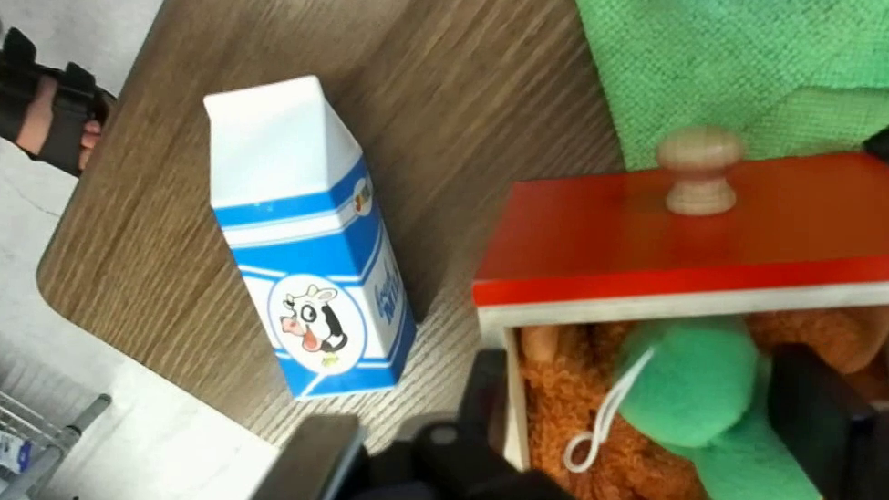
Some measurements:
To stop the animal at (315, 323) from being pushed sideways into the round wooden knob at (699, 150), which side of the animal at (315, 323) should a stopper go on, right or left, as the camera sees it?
right

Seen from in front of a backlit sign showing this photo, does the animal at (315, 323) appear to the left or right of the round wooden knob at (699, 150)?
left

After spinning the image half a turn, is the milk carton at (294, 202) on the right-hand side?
yes

